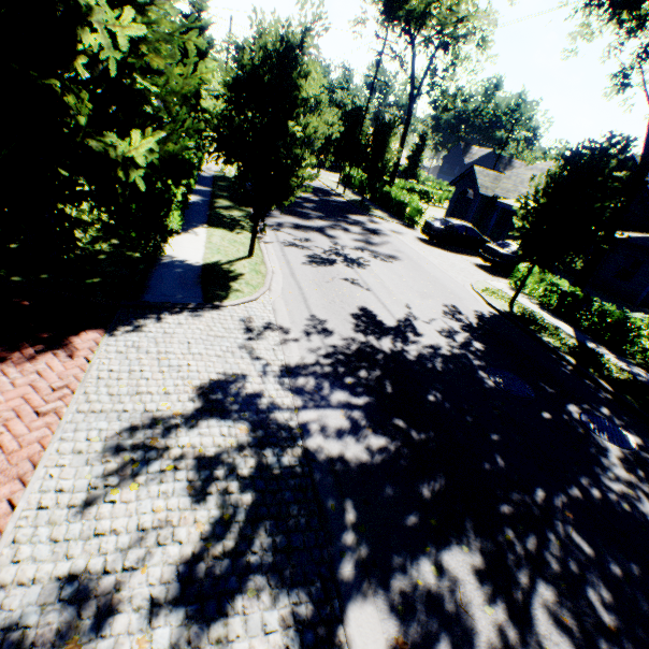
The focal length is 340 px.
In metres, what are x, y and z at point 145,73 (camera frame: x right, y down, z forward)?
(-3.51, -4.93, 6.64)

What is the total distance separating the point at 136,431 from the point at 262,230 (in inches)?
279

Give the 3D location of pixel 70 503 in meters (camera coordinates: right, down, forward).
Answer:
(-2.77, 1.95, 3.70)

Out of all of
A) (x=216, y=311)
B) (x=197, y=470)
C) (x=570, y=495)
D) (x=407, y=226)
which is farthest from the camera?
(x=407, y=226)

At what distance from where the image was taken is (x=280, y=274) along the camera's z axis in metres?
11.1

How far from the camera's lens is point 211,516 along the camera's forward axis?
3922 mm

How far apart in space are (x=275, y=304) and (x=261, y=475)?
5181mm

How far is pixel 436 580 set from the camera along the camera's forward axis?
13.3 ft

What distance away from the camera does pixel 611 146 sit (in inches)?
431

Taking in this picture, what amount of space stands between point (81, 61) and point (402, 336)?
27.5 ft

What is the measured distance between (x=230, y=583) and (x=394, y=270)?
12926 millimetres

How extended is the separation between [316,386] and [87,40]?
6.54 m

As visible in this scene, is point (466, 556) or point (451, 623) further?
point (466, 556)

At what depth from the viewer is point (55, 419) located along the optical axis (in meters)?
4.52

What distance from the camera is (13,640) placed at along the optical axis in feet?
8.97

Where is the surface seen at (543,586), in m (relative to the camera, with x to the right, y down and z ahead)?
(2.70, 3.23, 4.33)

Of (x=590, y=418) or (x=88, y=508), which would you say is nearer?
(x=88, y=508)

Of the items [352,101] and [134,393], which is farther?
[352,101]

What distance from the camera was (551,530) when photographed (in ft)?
16.8

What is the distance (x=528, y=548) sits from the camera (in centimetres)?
474

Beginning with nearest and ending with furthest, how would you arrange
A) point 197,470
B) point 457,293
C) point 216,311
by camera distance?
point 197,470
point 216,311
point 457,293

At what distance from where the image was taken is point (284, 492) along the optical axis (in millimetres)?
4441

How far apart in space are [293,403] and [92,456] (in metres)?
2.93
